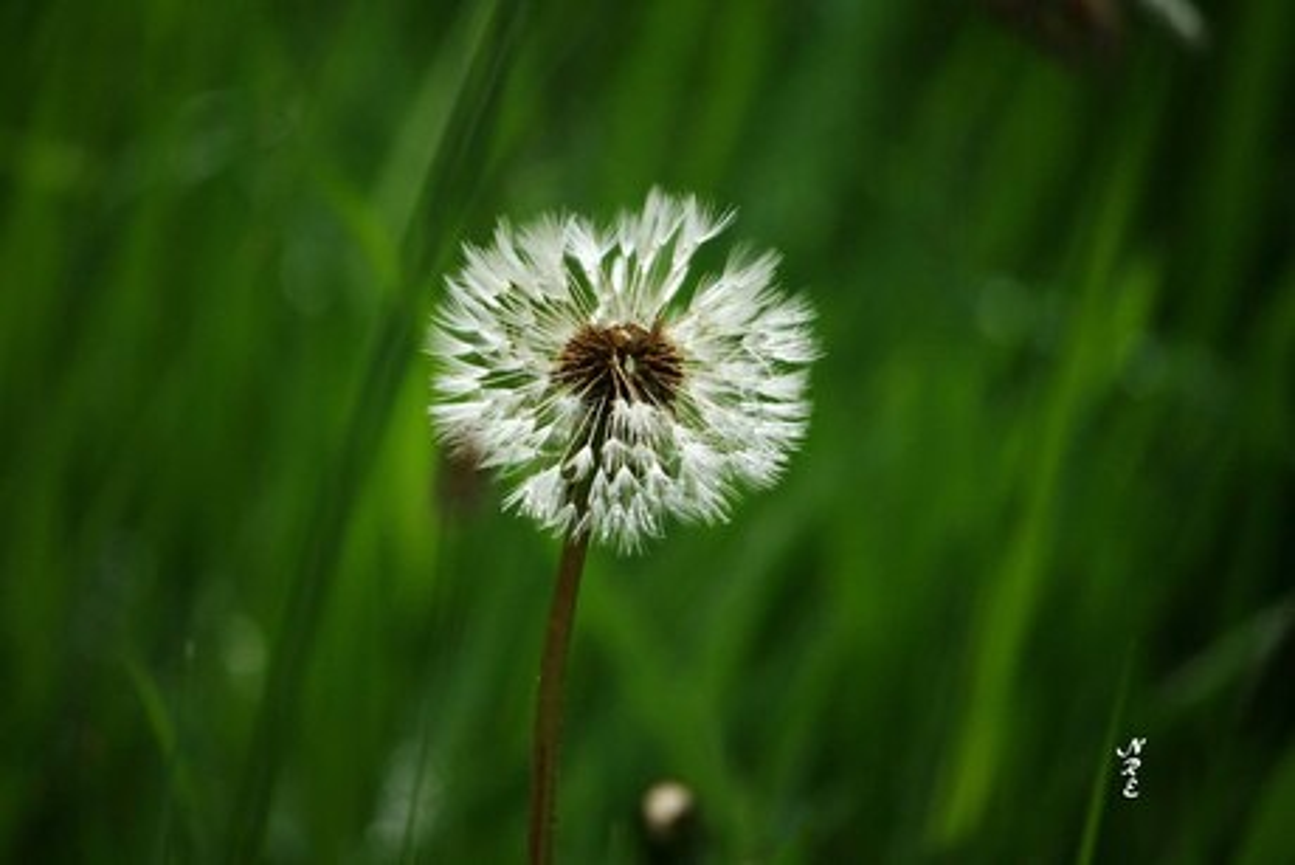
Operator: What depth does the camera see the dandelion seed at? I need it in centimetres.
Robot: 31.1 cm.
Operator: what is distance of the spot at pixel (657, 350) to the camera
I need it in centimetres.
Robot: 31.7 cm.
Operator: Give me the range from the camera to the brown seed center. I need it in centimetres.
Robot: 31.2 cm.
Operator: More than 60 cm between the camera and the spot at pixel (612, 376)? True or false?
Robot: False.
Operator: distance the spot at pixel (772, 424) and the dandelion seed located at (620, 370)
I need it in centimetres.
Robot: 1.8 cm.
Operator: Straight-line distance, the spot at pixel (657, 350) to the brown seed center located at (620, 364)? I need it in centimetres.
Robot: 0.6 cm.
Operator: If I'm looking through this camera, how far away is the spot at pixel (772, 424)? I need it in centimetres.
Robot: 31.5 cm.
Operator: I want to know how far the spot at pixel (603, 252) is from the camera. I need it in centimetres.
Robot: 32.6 cm.
